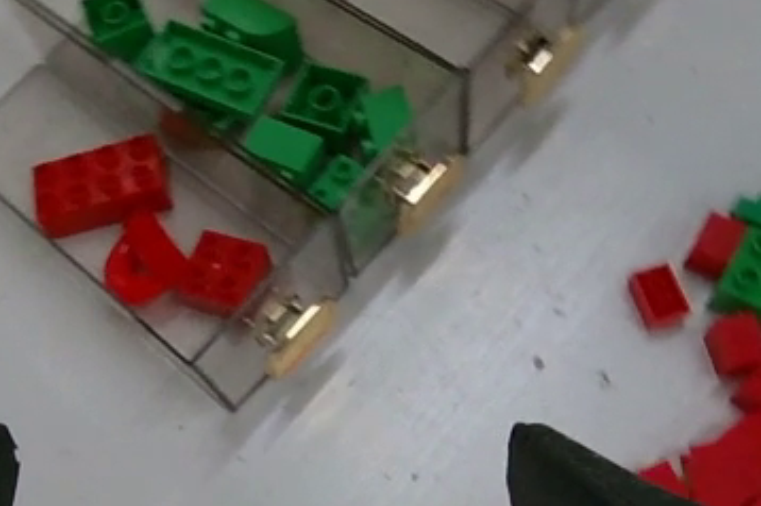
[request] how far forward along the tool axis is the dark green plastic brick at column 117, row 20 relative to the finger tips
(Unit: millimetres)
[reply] 314 millimetres
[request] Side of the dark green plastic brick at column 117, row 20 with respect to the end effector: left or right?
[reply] left
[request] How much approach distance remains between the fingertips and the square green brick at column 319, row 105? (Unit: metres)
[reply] 0.25 metres
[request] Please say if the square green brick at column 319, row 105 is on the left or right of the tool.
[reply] right
